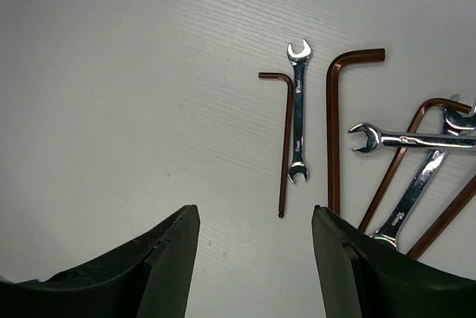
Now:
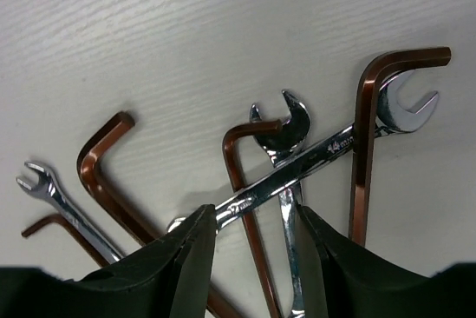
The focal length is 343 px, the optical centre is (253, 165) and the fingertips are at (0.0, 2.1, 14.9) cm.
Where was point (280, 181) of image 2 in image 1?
[440, 142]
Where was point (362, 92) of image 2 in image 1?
out of view
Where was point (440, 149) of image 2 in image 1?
out of view
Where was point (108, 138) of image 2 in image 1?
[363, 57]
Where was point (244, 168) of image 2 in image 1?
[423, 121]
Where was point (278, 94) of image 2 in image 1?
[473, 99]
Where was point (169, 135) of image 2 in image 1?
[395, 79]
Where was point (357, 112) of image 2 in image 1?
out of view
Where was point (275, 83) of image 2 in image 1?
[475, 93]
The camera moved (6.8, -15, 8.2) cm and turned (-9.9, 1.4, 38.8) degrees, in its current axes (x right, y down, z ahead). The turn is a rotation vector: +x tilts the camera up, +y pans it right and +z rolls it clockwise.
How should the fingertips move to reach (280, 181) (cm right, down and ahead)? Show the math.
In image 1: (440, 142)
Lens distortion: small
With the camera's turn undone = (440, 142) rotated by (9.9, -1.4, -38.8) degrees = (362, -30)
Parallax in y = -30 - 181 = -211 px
Pixels from centre = -30 - 165 = -195 px
Depth = (focal length · move down - pixels from centre · move ahead) / parallax = (343 · (-15) - (-195) · 8.2) / (-211) = (-5145 - (-1599)) / (-211) = -3546 / (-211) = 16.8 cm
Right of the camera = (x - centre x) · depth / focal length = (280 - 253) · 16.8 / 343 = 1.3 cm
Down from the camera = (y - centre y) · depth / focal length = (181 - 165) · 16.8 / 343 = 0.8 cm
From the fingertips = (right, down, depth) - fingertips = (1.3, 0.8, 16.8) - (0.0, 2.1, 14.9) = (1.3, -1.3, 1.9) cm
Is that point where the fingertips would close? no
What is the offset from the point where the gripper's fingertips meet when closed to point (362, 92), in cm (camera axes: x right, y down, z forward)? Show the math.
In image 1: out of view, so can't triangulate
Estimated depth ≈ 14.7 cm
Right of the camera = (x - centre x) · depth / focal length = (362 - 253) · 14.7 / 343 = 4.7 cm
Down from the camera = (y - centre y) · depth / focal length = (92 - 165) · 14.7 / 343 = -3.1 cm
From the fingertips = (right, down, depth) - fingertips = (4.7, -3.1, 14.7) - (0.0, 2.1, 14.9) = (4.7, -5.2, -0.2) cm
Is that point where the fingertips would close? no
